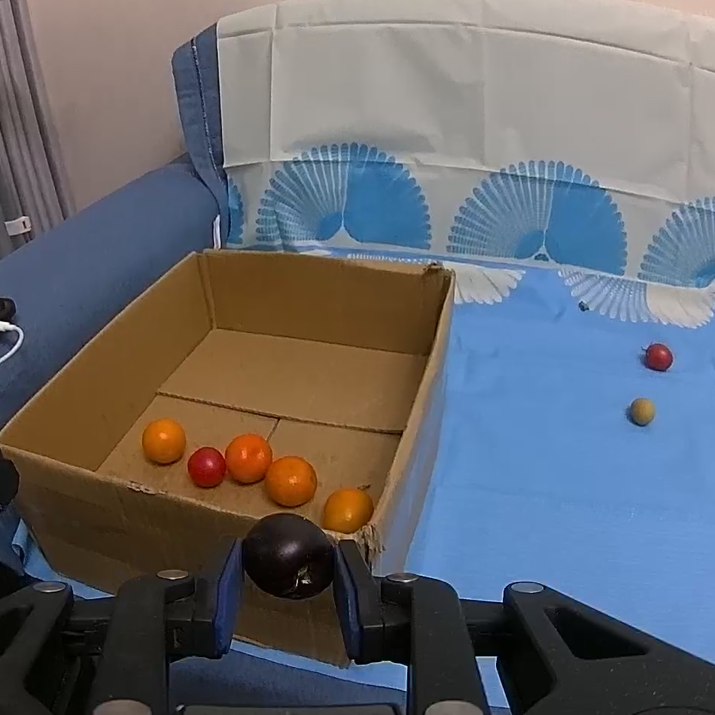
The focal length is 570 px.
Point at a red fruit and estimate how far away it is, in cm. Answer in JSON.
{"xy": [205, 464], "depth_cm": 45.3}
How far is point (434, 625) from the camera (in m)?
0.080
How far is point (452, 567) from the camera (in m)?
0.411
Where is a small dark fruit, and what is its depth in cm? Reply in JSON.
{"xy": [284, 549], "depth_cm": 13.2}
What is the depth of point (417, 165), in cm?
74.4
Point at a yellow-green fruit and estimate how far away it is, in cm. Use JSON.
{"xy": [640, 410], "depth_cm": 49.3}
